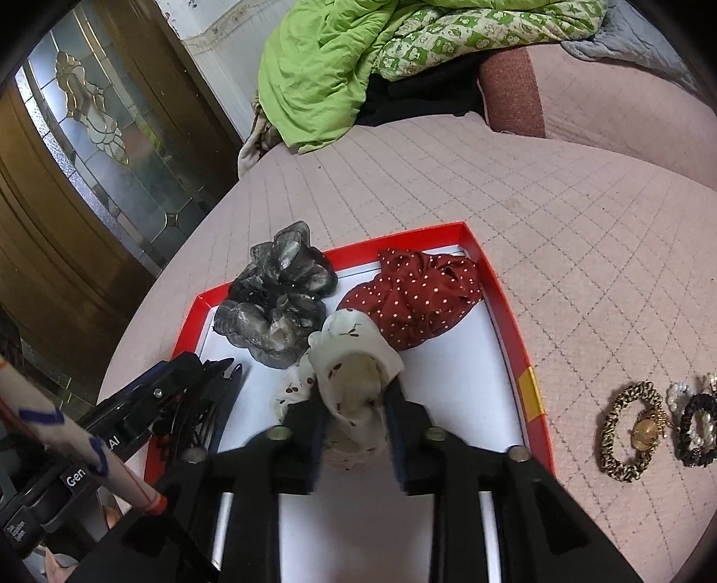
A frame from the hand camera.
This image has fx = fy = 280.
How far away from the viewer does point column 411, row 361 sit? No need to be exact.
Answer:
Maybe 0.17 m.
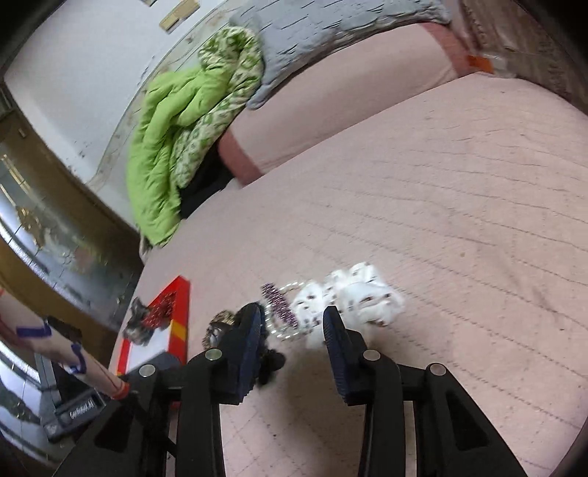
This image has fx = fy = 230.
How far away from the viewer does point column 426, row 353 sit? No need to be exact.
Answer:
Maybe 0.13 m.
